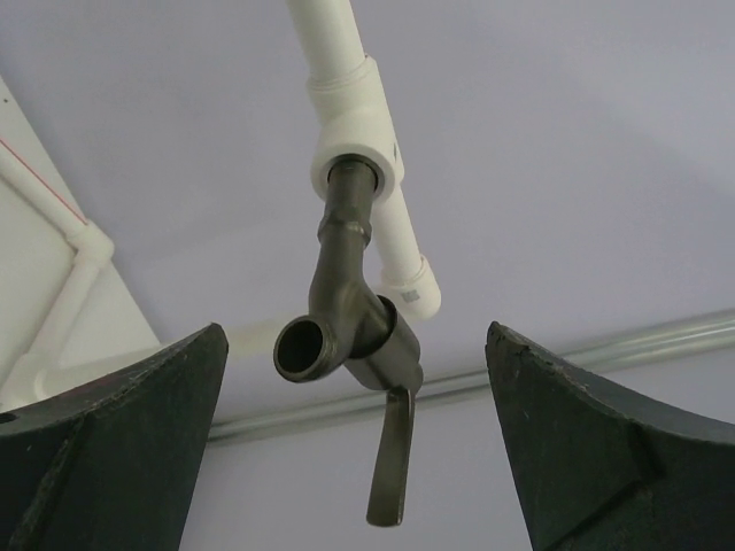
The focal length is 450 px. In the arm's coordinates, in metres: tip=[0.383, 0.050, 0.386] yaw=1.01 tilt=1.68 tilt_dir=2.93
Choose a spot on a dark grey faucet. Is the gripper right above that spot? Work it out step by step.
Dark grey faucet: pixel (346, 311)
Going straight down, the gripper lands at: (354, 340)
Gap right in the picture ≈ -0.008 m
Gap up in the picture ≈ 0.005 m
Picture right, in the arm's axes = (cos(yaw), sin(yaw)) = (cos(1.01), sin(1.01)) = (0.532, 0.847)
Picture up, in the arm's axes = (-sin(yaw), cos(yaw)) = (-0.847, 0.532)
Move = gap right × picture right + gap up × picture up = -0.008 × (0.532, 0.847) + 0.005 × (-0.847, 0.532) = (-0.008, -0.004) m
New position = tip + move = (0.383, 0.050) + (-0.008, -0.004) = (0.375, 0.046) m
Length of the move = √((-0.008)² + (-0.004)²) = 0.009 m
Lined up (within 0.02 m)? 0.009 < 0.02, so yes
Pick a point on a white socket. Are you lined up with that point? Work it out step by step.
White socket: pixel (357, 161)
Going straight down, the gripper lands at: (354, 340)
Gap right in the picture ≈ -0.038 m
Gap up in the picture ≈ 0.074 m
Picture right, in the arm's axes = (cos(yaw), sin(yaw)) = (cos(1.01), sin(1.01)) = (0.532, 0.847)
Picture up, in the arm's axes = (-sin(yaw), cos(yaw)) = (-0.847, 0.532)
Move = gap right × picture right + gap up × picture up = -0.038 × (0.532, 0.847) + 0.074 × (-0.847, 0.532) = (-0.083, 0.007) m
New position = tip + move = (0.383, 0.050) + (-0.083, 0.007) = (0.300, 0.057) m
Length of the move = √((-0.083)² + 0.007²) = 0.083 m
Lined up (within 0.02 m)? 0.083 ≥ 0.02, so no
